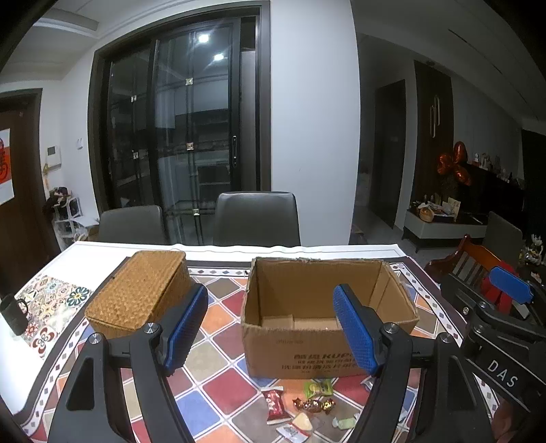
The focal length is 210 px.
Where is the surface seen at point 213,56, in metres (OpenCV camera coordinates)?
(-0.405, -1.253, 1.069)

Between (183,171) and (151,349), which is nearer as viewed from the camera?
(151,349)

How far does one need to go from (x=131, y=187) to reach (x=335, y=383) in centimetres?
196.8

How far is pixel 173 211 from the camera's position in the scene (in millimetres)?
1608

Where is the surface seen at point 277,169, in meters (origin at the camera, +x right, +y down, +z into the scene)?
(0.045, -0.410, 1.332)

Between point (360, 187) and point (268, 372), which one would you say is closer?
point (268, 372)

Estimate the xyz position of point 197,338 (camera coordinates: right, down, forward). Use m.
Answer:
(-0.144, 0.212, 0.359)

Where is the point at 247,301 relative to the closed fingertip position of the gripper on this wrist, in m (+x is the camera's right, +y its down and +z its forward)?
(-0.030, 0.058, 0.138)

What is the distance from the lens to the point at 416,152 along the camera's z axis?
1.918 meters

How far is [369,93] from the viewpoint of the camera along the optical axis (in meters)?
2.707

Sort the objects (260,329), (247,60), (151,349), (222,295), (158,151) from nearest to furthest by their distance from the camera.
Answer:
1. (151,349)
2. (260,329)
3. (222,295)
4. (247,60)
5. (158,151)

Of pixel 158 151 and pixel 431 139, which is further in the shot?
pixel 431 139

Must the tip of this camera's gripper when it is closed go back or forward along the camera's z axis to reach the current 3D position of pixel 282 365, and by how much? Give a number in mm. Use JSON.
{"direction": "forward", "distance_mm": 125}

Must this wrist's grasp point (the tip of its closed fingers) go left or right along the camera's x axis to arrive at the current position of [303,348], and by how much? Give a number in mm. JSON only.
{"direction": "right", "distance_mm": 41}

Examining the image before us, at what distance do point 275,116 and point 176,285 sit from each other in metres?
1.169

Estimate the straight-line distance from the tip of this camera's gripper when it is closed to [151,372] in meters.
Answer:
0.090

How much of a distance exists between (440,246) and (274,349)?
281.3 cm

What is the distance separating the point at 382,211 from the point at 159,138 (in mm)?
3105

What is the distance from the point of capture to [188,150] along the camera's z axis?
4.549 feet

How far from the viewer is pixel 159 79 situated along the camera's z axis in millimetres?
1129

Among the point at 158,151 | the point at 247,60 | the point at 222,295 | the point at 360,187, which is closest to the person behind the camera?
the point at 222,295

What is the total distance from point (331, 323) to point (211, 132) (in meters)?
1.406

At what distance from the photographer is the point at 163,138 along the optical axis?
4.416ft

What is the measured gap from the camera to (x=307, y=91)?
110.8cm

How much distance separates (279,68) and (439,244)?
256.9 cm

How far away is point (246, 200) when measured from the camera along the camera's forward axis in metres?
0.948

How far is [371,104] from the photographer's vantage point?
279.9cm
